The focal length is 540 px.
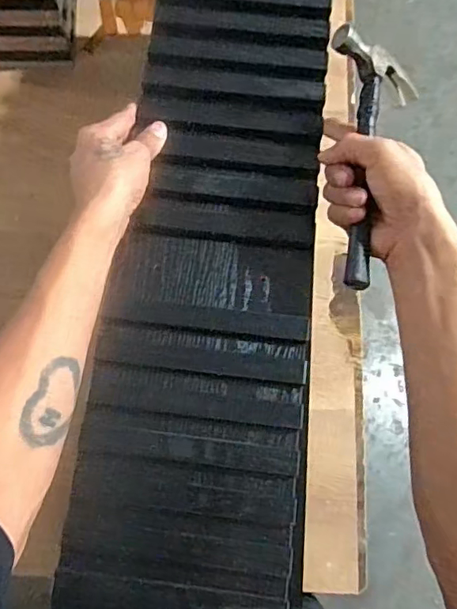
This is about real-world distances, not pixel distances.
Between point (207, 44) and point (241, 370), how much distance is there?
1.117ft

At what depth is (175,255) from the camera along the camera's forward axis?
48.2 centimetres

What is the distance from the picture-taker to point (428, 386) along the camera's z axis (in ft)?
1.28

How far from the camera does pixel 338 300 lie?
68.1 cm

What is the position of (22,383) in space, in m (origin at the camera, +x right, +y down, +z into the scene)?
(-0.134, 0.052, 0.338)

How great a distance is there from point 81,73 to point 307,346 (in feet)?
1.79

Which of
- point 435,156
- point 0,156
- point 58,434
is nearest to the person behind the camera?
point 58,434

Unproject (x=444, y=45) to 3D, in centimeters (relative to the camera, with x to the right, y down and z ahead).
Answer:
(73.8, -88.5, 194.7)

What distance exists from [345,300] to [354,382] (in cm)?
10.4

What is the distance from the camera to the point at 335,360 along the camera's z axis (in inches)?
25.74

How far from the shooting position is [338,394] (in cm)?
64.4

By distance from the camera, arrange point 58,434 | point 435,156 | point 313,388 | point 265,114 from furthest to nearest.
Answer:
1. point 435,156
2. point 313,388
3. point 265,114
4. point 58,434

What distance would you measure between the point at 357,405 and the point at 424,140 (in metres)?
1.41

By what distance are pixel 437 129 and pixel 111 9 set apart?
1.36 m

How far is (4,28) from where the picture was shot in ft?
2.29

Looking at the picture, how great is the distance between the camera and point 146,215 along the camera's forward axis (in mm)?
486

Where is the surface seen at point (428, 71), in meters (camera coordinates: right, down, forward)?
(0.672, -0.786, 1.915)

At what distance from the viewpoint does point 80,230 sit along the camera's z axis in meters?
0.40

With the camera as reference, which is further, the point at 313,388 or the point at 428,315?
the point at 313,388

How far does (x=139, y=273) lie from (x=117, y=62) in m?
0.44

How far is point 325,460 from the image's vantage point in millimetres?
622

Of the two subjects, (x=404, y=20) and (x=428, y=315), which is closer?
(x=428, y=315)

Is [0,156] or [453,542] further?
[0,156]
